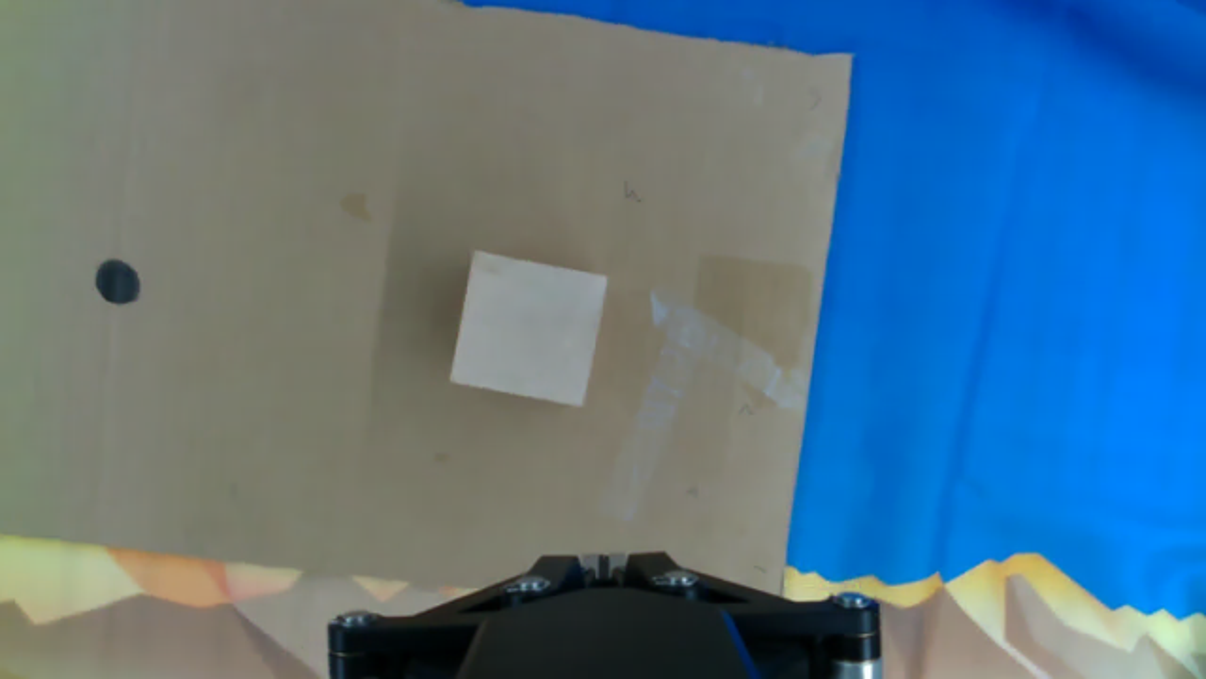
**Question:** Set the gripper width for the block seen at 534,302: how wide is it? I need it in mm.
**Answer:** 59 mm

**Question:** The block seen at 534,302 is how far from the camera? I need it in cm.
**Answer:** 36.8 cm

